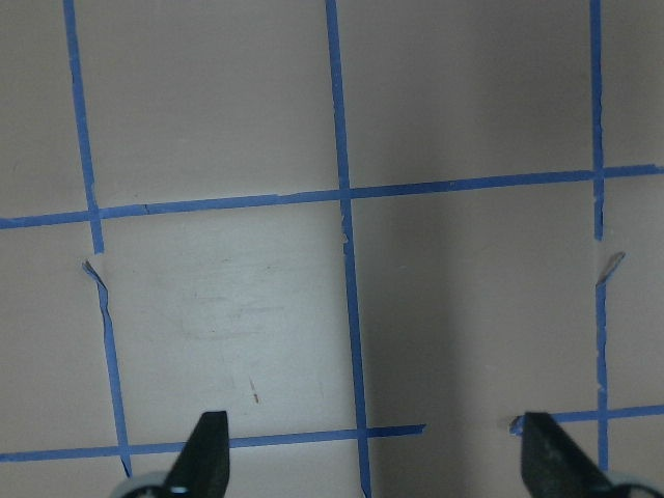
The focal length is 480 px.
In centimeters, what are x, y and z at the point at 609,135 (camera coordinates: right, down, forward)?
(25.7, -10.6, 45.1)

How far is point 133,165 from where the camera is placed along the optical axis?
45.5 centimetres

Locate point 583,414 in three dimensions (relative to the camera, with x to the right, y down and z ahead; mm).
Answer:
(248, 167, 480)

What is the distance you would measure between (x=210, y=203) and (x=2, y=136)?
206 mm

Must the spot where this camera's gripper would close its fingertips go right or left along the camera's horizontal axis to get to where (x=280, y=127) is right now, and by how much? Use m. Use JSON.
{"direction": "left", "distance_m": 0.064}

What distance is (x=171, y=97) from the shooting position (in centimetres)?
44.8

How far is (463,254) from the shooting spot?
464 mm

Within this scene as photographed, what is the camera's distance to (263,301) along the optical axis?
469mm

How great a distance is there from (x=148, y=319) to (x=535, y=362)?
1.260 feet

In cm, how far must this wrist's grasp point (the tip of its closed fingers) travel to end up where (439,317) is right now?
32.2

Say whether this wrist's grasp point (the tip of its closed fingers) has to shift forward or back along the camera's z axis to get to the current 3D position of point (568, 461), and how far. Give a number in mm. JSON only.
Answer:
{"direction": "back", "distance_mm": 43}

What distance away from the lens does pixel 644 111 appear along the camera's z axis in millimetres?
449

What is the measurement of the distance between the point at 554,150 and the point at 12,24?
519mm

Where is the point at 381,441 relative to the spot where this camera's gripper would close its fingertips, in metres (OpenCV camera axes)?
(0.033, 0.137, 0.324)

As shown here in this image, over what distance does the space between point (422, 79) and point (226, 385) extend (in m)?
0.35

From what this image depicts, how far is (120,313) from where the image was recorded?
1.544ft

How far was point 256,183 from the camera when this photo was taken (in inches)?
17.97

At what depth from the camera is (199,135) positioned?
17.78 inches

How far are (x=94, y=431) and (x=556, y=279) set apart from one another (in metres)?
0.48

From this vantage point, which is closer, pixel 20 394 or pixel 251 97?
pixel 251 97

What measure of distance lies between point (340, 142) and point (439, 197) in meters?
0.11

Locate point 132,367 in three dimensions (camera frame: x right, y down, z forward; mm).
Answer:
(-203, 119, 476)

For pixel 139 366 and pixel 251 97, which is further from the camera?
pixel 139 366

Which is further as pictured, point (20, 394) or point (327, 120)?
point (20, 394)

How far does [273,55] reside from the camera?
17.44 inches
